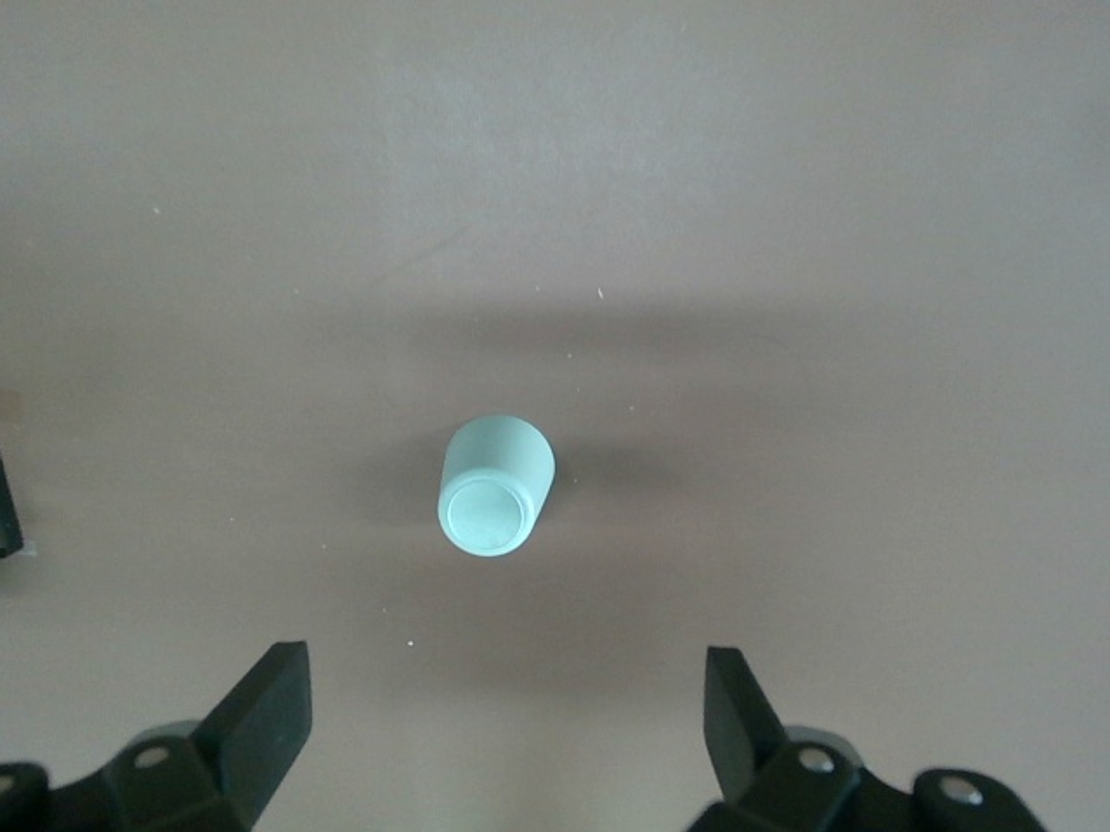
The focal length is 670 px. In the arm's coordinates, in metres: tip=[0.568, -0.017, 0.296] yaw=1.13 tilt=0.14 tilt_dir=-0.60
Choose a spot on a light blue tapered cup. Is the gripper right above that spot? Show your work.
Light blue tapered cup: pixel (498, 467)
Spot straight below the gripper: (548, 393)
Offset right in the image ≈ -0.027 m
Offset up in the image ≈ -0.025 m
Image right, in the arm's axes = (cos(yaw), sin(yaw)) = (cos(1.13), sin(1.13)) = (0.427, 0.904)
Image up, in the arm's axes = (-sin(yaw), cos(yaw)) = (-0.904, 0.427)
Move = offset right × image right + offset up × image up = -0.027 × (0.427, 0.904) + (-0.025) × (-0.904, 0.427) = (0.011, -0.035) m
Goal = tip + move = (0.568, -0.017) + (0.011, -0.035) = (0.579, -0.052) m
Length of the move = √(0.011² + (-0.035)²) = 0.037 m
Lined up (within 0.02 m)? 0.037 ≥ 0.02, so no
